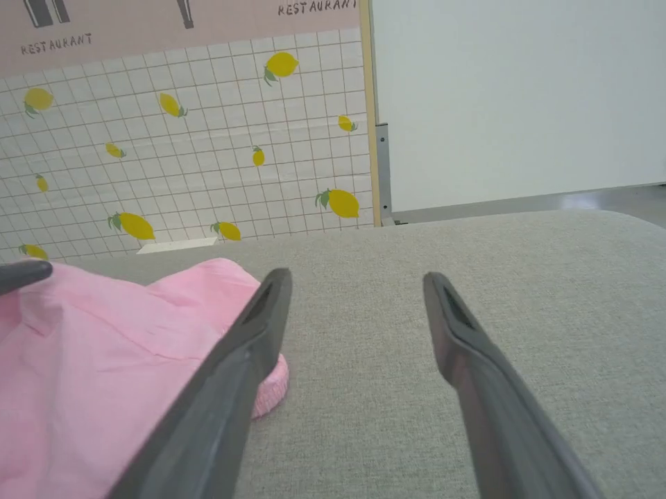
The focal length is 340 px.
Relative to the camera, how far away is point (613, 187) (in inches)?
43.78

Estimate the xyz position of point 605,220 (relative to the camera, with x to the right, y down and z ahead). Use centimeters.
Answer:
(33.5, -3.5, 40.5)

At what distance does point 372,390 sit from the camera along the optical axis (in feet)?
0.73

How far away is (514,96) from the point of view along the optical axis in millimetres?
964

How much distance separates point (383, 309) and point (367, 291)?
0.099ft

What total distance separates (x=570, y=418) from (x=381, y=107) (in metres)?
0.94

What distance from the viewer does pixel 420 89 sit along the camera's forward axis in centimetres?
95.7

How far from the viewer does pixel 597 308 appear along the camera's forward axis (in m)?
0.27

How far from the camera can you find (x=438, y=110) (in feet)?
3.23

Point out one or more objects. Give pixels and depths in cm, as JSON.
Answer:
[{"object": "garment", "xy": [73, 346], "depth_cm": 17.8}]

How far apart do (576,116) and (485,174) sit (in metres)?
0.30

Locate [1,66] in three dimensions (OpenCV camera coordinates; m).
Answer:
(-0.767, -0.424, 0.774)

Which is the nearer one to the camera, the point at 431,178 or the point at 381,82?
the point at 381,82

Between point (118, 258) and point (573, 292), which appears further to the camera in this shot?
point (118, 258)

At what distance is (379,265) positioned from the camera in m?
0.36

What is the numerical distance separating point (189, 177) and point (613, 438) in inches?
37.40

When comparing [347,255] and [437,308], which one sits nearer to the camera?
[437,308]

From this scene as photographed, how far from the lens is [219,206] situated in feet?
3.12
